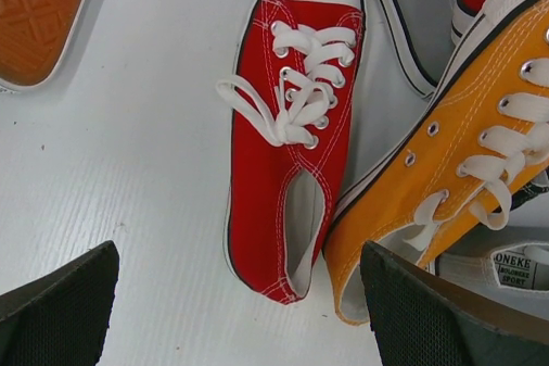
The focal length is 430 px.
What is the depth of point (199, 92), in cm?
32.2
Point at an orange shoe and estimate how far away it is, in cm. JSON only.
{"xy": [508, 110], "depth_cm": 19.2}
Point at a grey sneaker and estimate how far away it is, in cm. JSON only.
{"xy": [534, 269], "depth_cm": 30.1}
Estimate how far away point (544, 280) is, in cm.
29.6
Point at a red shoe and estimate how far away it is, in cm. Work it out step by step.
Location: (289, 93)
Edges: (232, 114), (350, 131)
Span in the image = √((350 − 232)² + (131 − 114)²) = 119 px
True span ≈ 7.9 cm
Depth = focal length × true span ÷ span in the image = 430 × 7.9 ÷ 119 = 28.5 cm
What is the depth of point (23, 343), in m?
0.085
